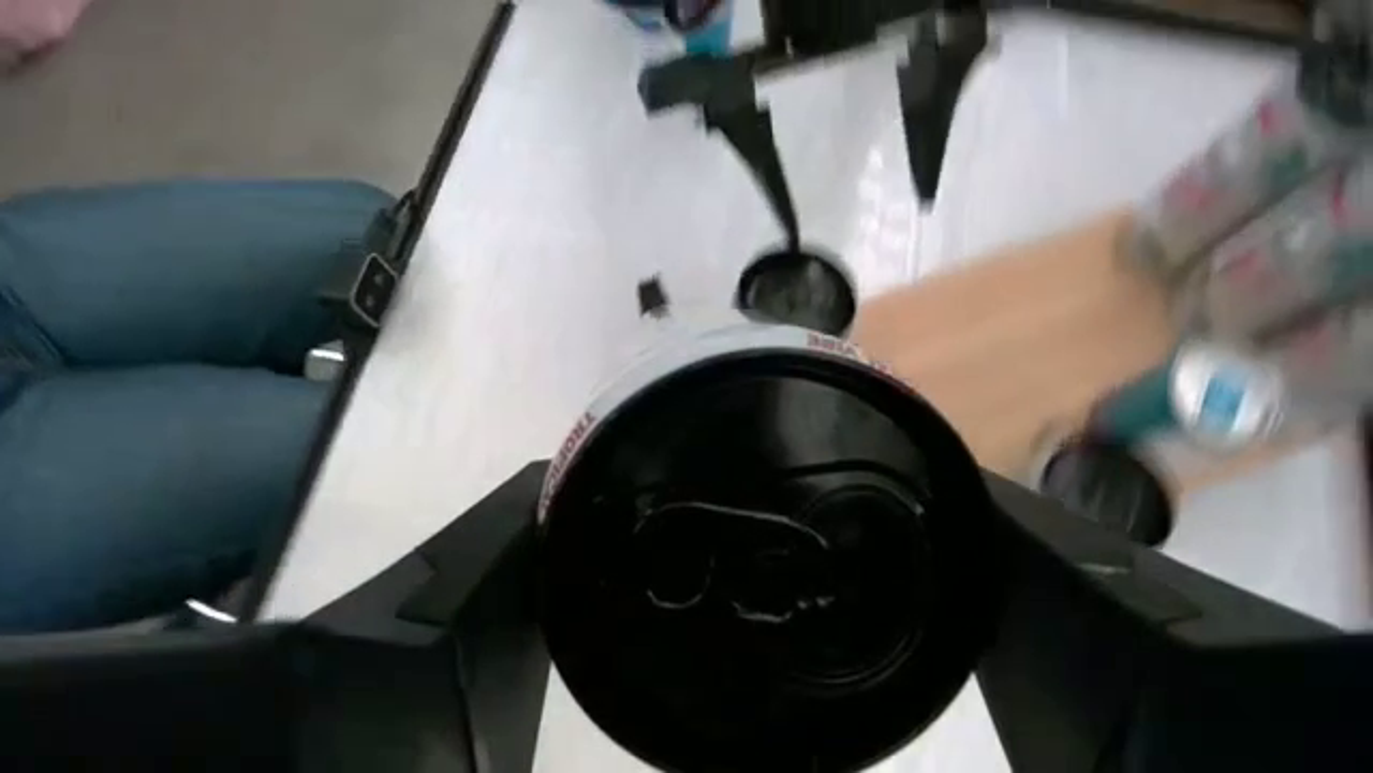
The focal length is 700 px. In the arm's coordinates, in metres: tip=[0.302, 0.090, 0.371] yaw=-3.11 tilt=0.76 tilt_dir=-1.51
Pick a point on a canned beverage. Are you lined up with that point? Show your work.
Canned beverage: pixel (1283, 142)
Where the gripper would land, going straight down: (753, 507)
Gap right in the picture ≈ 0.303 m
Gap up in the picture ≈ 0.240 m
Picture right, in the arm's axes = (cos(yaw), sin(yaw)) = (cos(-3.11), sin(-3.11)) = (-1.000, -0.032)
Picture up, in the arm's axes = (-sin(yaw), cos(yaw)) = (0.032, -1.000)
Move = gap right × picture right + gap up × picture up = 0.303 × (-1.000, -0.032) + 0.240 × (0.032, -1.000) = (-0.295, -0.250) m
Target = tip + move = (0.302, 0.090) + (-0.295, -0.250) = (0.007, -0.160) m
Distance to move = √((-0.295)² + (-0.250)²) = 0.387 m
Lined up (within 0.02 m)? 0.387 ≥ 0.02, so no
